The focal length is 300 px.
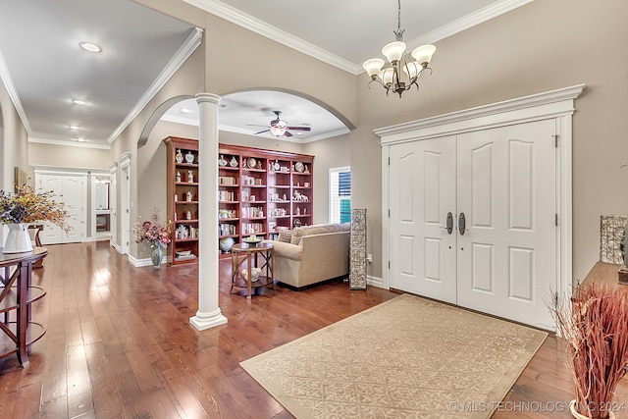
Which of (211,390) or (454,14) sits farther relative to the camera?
(454,14)

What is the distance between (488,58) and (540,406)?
332 cm

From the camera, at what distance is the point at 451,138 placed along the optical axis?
3.59 m

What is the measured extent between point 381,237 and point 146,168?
15.8 feet

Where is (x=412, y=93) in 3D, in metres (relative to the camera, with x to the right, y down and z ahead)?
(1.32, -1.55, 3.97)

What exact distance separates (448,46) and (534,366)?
349cm

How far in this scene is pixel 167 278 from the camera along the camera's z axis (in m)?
5.02

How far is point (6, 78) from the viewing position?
172 inches

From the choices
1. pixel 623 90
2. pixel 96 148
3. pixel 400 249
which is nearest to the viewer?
pixel 623 90

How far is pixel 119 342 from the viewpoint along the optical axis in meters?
2.73

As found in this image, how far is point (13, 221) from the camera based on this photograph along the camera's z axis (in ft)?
8.38

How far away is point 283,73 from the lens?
3707 mm

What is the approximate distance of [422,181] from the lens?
389 cm

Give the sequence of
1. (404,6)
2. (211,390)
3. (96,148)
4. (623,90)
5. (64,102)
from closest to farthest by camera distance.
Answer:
(211,390) → (623,90) → (404,6) → (64,102) → (96,148)

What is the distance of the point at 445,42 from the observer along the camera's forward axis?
3.65m

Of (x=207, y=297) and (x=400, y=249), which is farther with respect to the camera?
(x=400, y=249)

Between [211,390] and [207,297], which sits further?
[207,297]

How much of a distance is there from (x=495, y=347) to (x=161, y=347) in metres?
2.96

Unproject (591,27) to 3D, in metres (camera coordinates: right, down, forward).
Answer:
(2.52, -1.65, 2.69)

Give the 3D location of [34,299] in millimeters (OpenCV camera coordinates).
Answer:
(-2407, 778, 2549)

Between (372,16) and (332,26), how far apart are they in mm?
480

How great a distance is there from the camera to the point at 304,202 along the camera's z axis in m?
8.63

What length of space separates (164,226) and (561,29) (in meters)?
6.70
